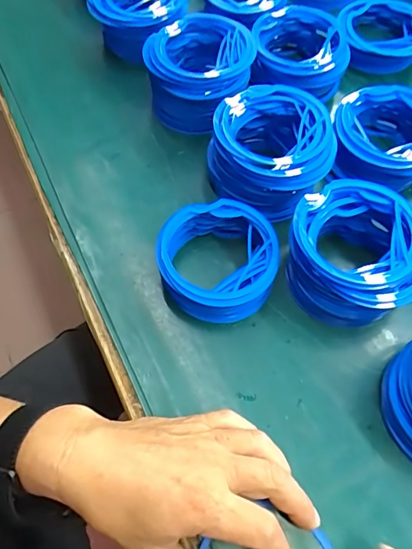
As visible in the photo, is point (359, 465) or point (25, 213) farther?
point (25, 213)

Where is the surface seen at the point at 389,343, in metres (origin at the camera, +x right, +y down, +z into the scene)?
(0.150, 0.057, 0.371)

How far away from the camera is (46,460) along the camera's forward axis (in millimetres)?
253

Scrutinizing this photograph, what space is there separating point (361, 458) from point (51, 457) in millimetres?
216

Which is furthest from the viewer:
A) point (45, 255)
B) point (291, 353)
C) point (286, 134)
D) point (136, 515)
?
point (45, 255)

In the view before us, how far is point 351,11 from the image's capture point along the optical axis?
1.756 ft

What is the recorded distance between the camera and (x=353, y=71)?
1.726 feet

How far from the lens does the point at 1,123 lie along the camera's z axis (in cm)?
141.5

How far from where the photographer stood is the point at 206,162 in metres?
0.452

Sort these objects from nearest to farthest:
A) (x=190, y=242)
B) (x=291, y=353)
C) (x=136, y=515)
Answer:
(x=136, y=515)
(x=291, y=353)
(x=190, y=242)

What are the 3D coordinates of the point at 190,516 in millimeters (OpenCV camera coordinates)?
(-9, 137, 247)

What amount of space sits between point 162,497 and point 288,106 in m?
0.346

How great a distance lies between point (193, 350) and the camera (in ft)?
1.172

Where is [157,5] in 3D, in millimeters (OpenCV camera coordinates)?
(-54, -297, 500)

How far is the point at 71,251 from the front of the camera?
1.302 ft

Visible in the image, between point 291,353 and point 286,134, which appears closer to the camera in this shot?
point 291,353

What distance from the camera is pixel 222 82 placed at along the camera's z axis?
1.416 ft

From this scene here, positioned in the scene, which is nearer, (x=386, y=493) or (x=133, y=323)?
(x=386, y=493)

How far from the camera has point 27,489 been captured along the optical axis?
10.39 inches

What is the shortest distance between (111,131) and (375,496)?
0.408 meters

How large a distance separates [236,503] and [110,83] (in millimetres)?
452

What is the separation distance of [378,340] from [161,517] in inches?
8.88

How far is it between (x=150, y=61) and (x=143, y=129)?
6.7 cm
